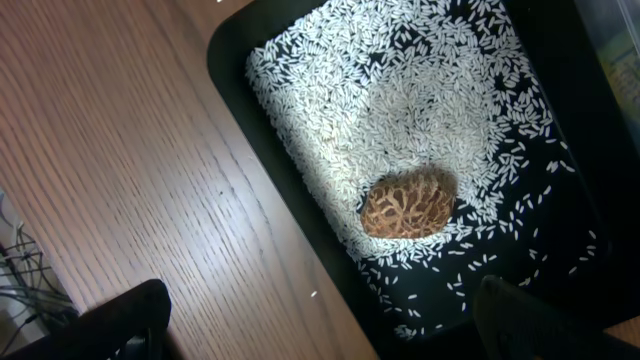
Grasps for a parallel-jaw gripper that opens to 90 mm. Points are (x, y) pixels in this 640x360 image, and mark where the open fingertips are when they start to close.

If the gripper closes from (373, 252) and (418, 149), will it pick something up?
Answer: Yes

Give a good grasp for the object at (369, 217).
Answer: [[403, 159], [408, 245]]

